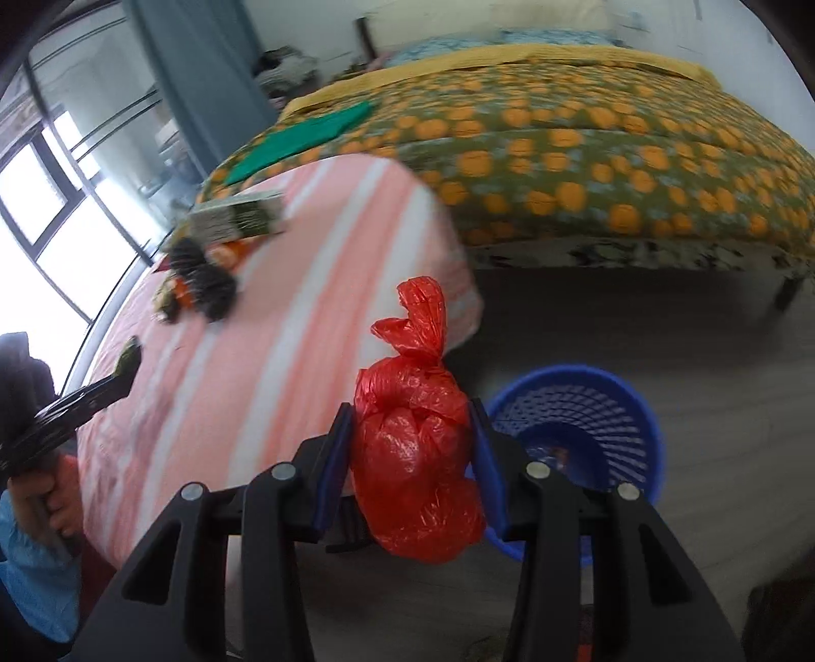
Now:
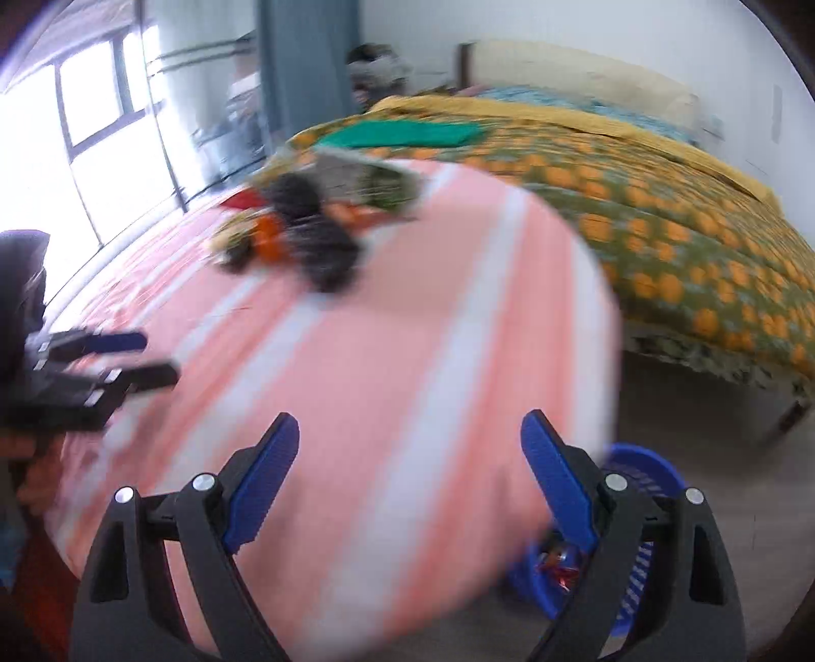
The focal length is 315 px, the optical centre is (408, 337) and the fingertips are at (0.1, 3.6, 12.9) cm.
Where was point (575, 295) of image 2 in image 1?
[390, 253]
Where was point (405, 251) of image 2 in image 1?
[272, 264]
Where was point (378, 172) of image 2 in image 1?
[240, 209]
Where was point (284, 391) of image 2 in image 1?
[197, 399]
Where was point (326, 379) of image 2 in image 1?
[218, 384]
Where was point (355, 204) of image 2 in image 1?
[236, 239]
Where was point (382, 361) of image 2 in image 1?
[246, 361]
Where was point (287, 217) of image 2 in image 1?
[183, 275]
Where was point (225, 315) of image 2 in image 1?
[168, 357]
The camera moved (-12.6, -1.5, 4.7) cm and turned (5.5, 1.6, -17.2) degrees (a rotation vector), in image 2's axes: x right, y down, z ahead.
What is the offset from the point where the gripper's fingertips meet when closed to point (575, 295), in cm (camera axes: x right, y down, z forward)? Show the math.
In image 1: (390, 253)
Lens distortion: too large to triangulate
Depth ≈ 20.8 cm
Right of the camera ≈ 12.5 cm
Down from the camera ≈ -3.1 cm
Offset = (right, down, depth) - fingertips = (12.5, -3.1, 20.8) - (0.1, 3.6, 12.9) = (12.4, -6.7, 7.9) cm
Between the fingers? no
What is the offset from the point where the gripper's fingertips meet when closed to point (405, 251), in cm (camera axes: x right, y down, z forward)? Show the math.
In image 1: (272, 264)
Lens distortion: too large to triangulate
Depth ≈ 26.1 cm
Right of the camera ≈ -0.2 cm
Down from the camera ≈ -7.3 cm
Offset = (right, down, depth) - fingertips = (-0.2, -7.3, 26.1) - (0.1, 3.6, 12.9) = (-0.3, -10.9, 13.2) cm
Between the fingers? no
